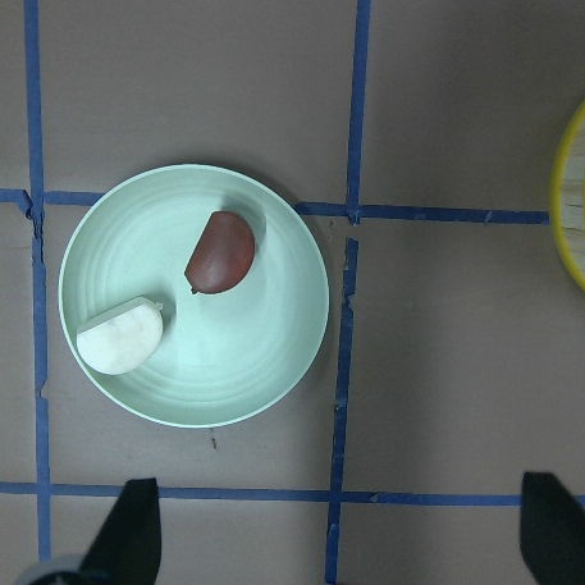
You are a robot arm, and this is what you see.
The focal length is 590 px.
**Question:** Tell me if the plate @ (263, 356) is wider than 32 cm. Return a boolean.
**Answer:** false

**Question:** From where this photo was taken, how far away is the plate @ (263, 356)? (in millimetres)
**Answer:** 472 mm, roughly.

